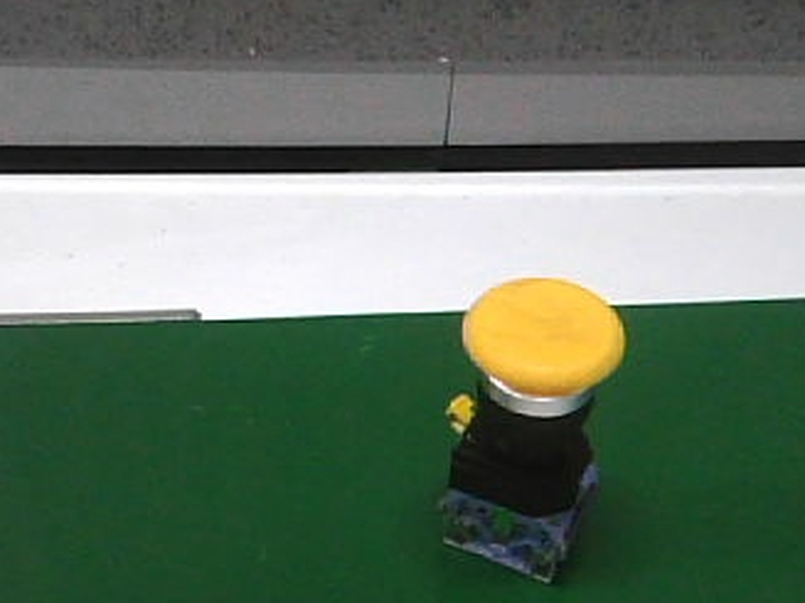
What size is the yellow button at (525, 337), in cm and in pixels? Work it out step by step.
Real span ≈ 3.7 cm
Edges: (464, 337), (624, 337)
Span in the image = 624 - 464 = 160 px
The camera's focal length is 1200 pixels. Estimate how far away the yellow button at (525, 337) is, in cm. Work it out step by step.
Distance = focal length * real span / span in the image = 1200 * 3.7 / 160 = 27.8 cm
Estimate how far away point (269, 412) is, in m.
0.367
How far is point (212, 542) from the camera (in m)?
0.331
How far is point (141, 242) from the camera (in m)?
0.533
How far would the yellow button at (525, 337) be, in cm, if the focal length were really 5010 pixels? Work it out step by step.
Distance = focal length * real span / span in the image = 5010 * 3.7 / 160 = 115.9 cm
